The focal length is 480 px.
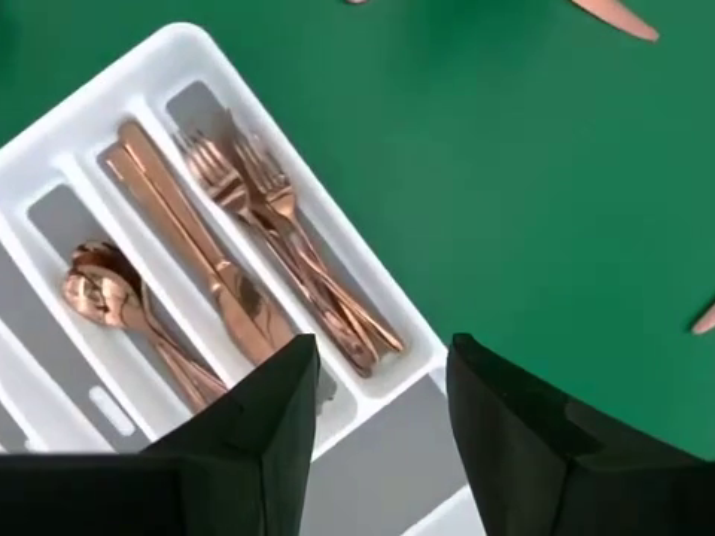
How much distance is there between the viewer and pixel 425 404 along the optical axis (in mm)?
348

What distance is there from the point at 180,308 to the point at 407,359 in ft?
0.506

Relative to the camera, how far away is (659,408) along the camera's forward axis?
14.71 inches

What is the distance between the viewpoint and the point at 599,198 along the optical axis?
35.8cm

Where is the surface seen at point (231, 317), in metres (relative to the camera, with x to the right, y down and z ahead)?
(-0.087, 0.034, 0.327)

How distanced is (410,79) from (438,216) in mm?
98

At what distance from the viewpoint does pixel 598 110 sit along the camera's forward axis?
354mm

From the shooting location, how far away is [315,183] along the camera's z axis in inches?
11.38

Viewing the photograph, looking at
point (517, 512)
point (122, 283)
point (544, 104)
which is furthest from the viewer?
point (544, 104)

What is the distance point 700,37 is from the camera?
358 millimetres

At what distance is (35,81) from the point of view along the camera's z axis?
0.313 metres

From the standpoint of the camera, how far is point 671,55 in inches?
14.04

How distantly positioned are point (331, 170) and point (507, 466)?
28.3cm

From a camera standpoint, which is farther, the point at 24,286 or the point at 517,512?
the point at 24,286

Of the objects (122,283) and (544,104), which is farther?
(544,104)

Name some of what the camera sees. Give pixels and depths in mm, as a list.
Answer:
- spoons (112,300): 300 mm
- knives (192,224): 317 mm
- forks (282,224): 314 mm

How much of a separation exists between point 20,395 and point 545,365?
366 millimetres

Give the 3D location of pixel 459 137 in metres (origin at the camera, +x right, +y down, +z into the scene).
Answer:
(0.072, -0.092, 0.345)
